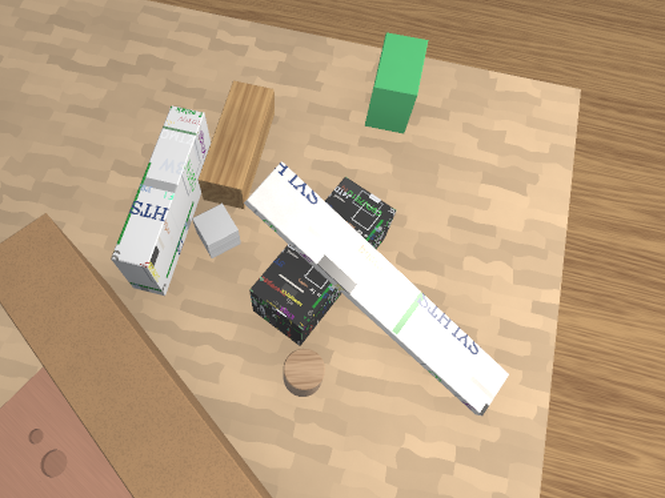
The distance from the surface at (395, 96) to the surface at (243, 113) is 132 millimetres.
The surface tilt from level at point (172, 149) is 0°.
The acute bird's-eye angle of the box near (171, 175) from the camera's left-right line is 77°.
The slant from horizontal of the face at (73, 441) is 0°.
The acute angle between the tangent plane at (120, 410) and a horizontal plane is 0°.
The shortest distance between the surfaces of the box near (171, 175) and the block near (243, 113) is 4 millimetres.
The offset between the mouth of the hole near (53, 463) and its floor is 6 millimetres.
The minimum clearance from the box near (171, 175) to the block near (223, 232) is 8 millimetres.
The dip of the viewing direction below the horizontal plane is 66°.
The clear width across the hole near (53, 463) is 19 millimetres.
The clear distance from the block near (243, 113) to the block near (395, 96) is 86 millimetres.
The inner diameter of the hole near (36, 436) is 11 millimetres.
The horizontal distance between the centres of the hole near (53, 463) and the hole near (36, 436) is 25 millimetres.
